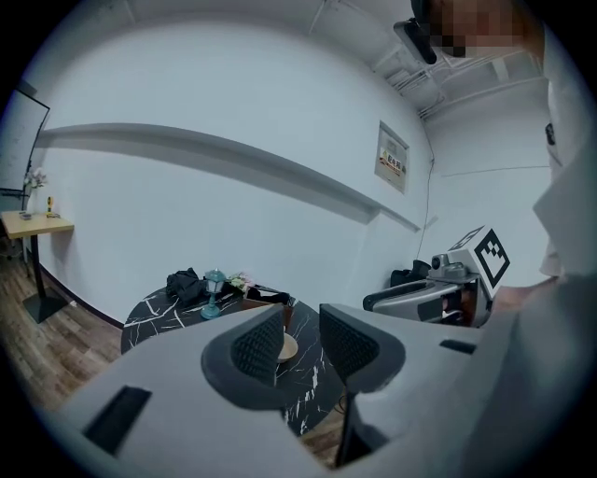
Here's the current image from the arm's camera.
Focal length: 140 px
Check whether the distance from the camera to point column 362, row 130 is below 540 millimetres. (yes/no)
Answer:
No.
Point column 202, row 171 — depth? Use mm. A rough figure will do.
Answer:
I'd estimate 682 millimetres.
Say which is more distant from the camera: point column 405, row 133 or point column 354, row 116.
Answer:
Point column 405, row 133 is the more distant one.
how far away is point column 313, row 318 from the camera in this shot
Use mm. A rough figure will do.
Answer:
It's about 637 millimetres away.
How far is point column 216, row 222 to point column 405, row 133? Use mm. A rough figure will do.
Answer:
~1899 millimetres
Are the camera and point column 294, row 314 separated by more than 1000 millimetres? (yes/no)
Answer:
No.
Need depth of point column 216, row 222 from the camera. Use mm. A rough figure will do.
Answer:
745 millimetres from the camera.
